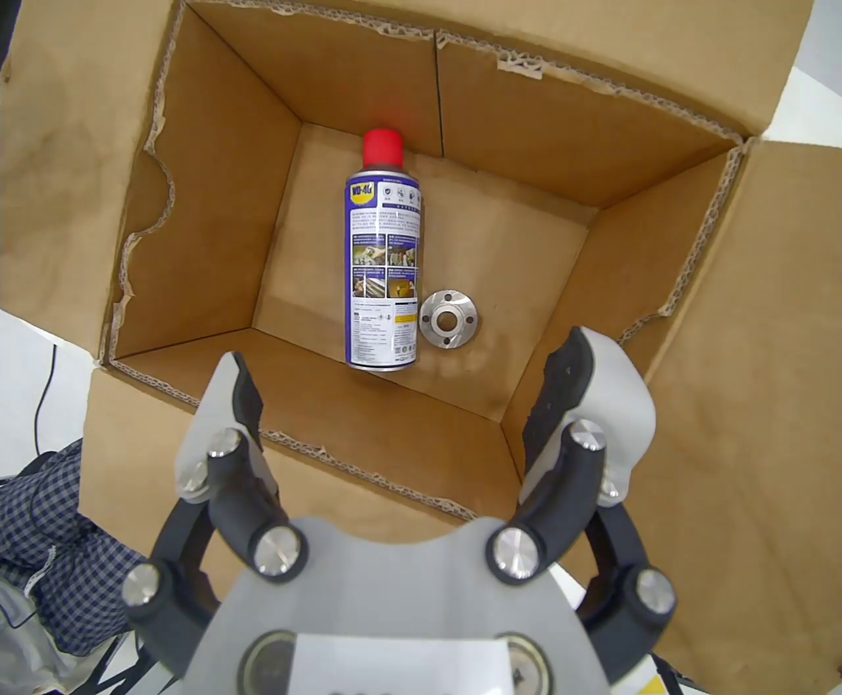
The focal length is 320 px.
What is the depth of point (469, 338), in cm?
30.1
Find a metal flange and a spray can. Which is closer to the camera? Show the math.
Metal flange: pixel (449, 321), depth ~ 30.8 cm
Spray can: pixel (383, 264), depth ~ 25.0 cm
Compare the depths: 25.0 < 30.8
Closer to the camera: spray can
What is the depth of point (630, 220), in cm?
20.8
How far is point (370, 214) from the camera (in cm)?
24.3
